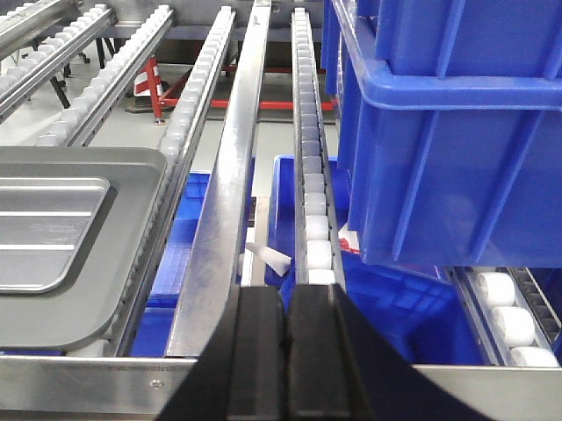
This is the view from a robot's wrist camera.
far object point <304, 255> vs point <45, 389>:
point <304, 255>
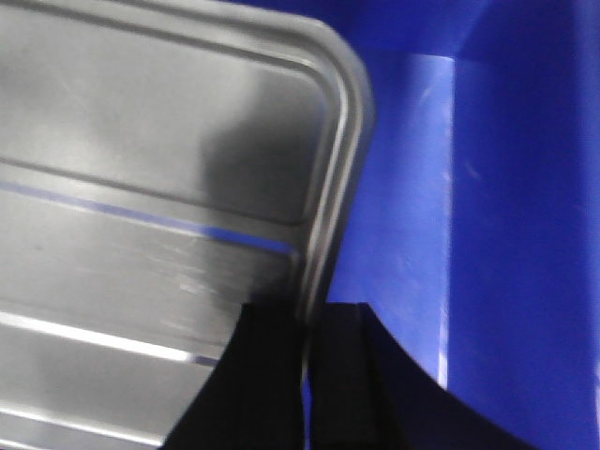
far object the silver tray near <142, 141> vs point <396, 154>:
point <396, 154>
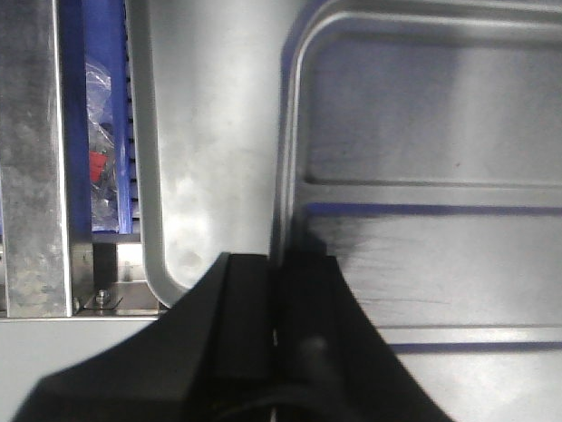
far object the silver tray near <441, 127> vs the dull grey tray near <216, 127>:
the dull grey tray
